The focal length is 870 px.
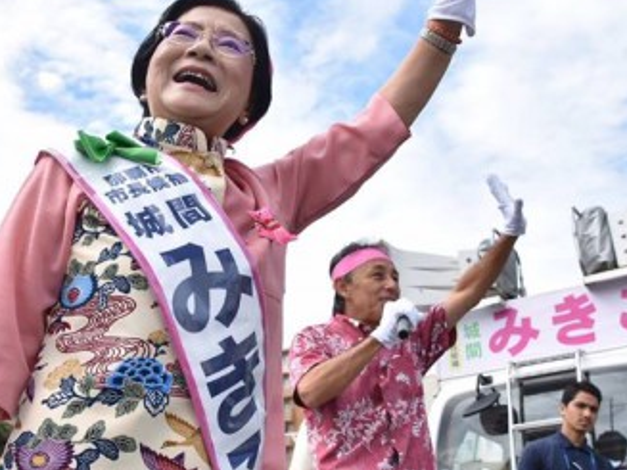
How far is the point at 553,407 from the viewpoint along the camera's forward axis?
4.24 metres

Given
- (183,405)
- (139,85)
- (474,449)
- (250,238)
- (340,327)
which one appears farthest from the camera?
(474,449)

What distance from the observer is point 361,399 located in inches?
112

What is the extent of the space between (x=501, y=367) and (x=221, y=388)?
349cm

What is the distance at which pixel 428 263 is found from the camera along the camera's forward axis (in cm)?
526

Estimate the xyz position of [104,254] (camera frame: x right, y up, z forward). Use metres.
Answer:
(-0.32, -0.03, 1.33)

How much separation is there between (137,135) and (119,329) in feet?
1.51

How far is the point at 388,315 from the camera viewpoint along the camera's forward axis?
7.97ft

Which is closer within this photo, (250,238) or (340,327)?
(250,238)

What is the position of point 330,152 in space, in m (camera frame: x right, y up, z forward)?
(0.03, 0.16, 1.67)

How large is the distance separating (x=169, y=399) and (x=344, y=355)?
1.42 meters

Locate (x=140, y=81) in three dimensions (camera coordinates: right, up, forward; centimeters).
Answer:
(-35, 31, 177)

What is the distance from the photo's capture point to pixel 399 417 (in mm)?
2818

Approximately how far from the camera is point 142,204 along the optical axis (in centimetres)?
137

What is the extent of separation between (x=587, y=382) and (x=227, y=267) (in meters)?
2.95

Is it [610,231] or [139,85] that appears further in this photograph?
[610,231]

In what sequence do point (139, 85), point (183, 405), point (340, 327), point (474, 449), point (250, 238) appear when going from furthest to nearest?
point (474, 449) → point (340, 327) → point (139, 85) → point (250, 238) → point (183, 405)

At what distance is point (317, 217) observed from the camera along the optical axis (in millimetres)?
1710

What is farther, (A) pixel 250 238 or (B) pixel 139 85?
(B) pixel 139 85

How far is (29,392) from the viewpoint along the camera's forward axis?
48.2 inches

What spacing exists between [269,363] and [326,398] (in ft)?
4.26

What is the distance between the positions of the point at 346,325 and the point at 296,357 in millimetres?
252

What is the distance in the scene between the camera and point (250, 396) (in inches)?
51.5
